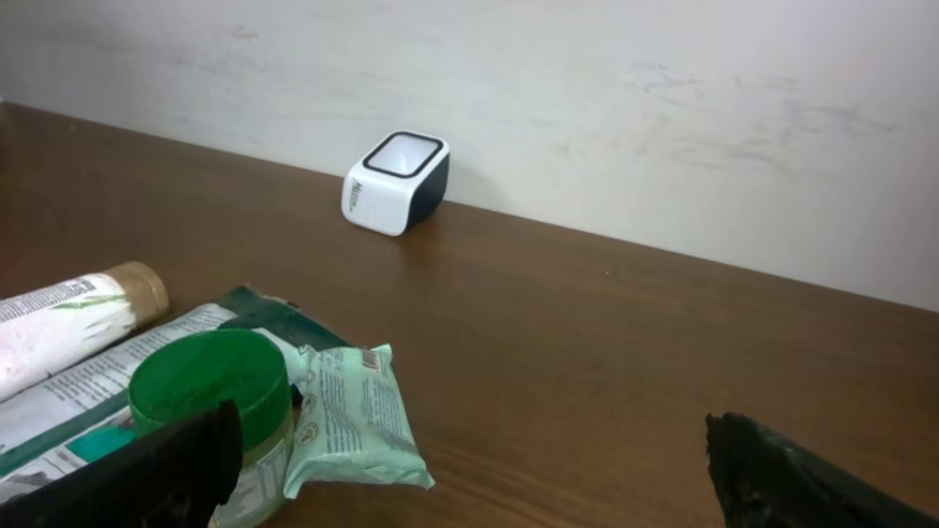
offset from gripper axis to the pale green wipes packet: Left 6 cm / down 12 cm
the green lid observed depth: 22 cm
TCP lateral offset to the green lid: Left 12 cm
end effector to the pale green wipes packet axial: 12 cm
